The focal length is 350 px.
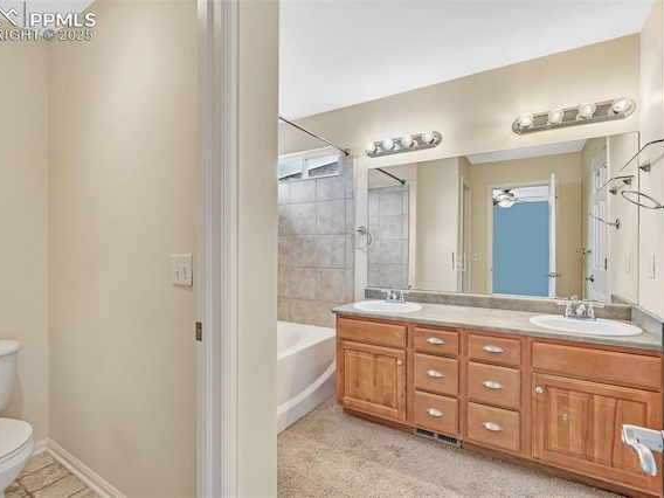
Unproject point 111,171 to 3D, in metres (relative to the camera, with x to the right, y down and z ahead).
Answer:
(-0.99, -0.35, 1.56)

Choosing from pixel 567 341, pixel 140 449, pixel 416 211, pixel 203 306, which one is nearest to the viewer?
pixel 203 306

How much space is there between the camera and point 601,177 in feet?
7.45

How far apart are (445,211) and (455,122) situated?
669mm

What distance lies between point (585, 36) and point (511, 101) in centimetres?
49

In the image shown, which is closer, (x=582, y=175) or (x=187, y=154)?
(x=187, y=154)

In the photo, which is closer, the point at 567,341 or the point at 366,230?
the point at 567,341

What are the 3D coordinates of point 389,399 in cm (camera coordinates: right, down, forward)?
(38, 100, 236)

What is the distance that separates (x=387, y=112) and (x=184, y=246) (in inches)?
90.2

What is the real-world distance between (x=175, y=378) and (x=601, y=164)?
2.66 meters

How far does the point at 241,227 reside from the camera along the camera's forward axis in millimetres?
1108

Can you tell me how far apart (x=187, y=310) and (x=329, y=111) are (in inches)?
100

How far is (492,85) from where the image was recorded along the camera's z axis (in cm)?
254

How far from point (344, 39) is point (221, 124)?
1.48m

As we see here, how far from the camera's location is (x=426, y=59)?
2401 mm

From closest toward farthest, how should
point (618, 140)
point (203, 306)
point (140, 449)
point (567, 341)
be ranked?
1. point (203, 306)
2. point (140, 449)
3. point (567, 341)
4. point (618, 140)

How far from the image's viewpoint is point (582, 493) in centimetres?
181

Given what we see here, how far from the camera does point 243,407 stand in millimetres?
1127

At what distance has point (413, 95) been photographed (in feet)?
9.40

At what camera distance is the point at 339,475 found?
191cm

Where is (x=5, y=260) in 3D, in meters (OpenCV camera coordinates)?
(-1.75, 0.06, 1.85)

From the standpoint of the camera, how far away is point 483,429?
2.04 m

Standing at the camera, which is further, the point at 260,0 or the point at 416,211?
the point at 416,211
